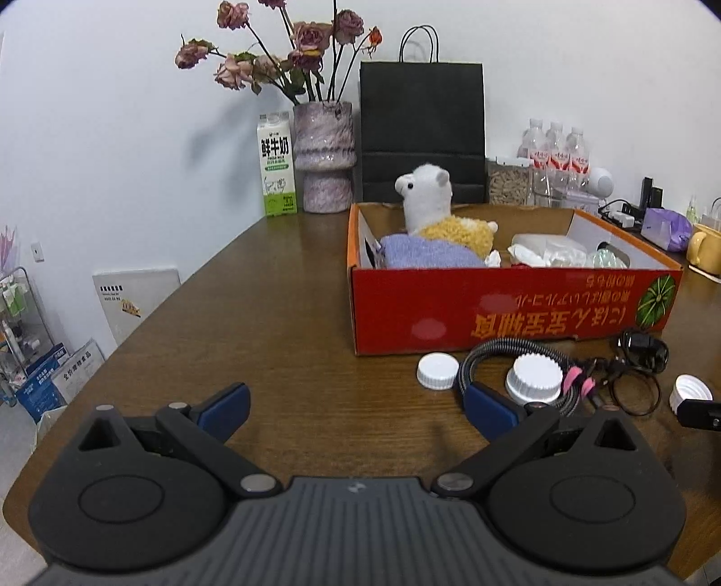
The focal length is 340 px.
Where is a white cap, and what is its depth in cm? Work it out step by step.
Position in the image: (436, 373)
Edges: (418, 365), (455, 377)
Size in pixels = sqrt((455 - 418)^2 + (377 - 365)^2) = 39 px
Real size ≈ 2.7 cm
Depth = focal length * real size / size in pixels = 340 * 2.7 / 39 = 23.5 cm
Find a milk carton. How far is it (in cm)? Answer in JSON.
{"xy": [274, 127], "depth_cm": 63.9}
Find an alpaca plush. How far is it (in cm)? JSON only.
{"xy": [426, 192], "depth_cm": 35.5}
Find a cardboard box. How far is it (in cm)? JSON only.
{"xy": [401, 310], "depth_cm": 23.2}
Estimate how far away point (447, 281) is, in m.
0.219
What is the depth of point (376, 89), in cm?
58.2
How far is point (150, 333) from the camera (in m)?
0.299
